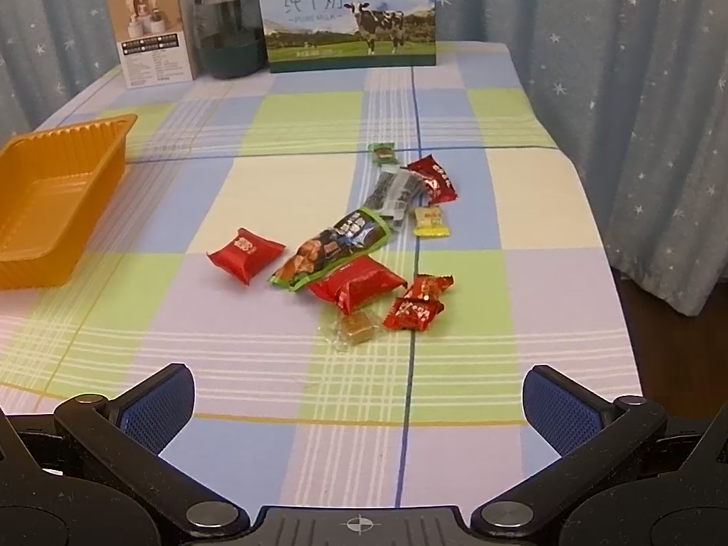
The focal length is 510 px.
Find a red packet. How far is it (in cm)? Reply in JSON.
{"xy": [246, 254], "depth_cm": 41.6}
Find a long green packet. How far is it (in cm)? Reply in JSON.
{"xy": [361, 230], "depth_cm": 44.1}
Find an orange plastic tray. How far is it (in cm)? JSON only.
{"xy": [21, 227], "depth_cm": 51.8}
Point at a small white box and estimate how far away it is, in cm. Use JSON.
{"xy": [152, 9], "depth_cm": 71.6}
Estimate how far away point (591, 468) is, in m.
0.064
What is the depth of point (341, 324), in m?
0.379
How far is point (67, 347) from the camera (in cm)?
37.8
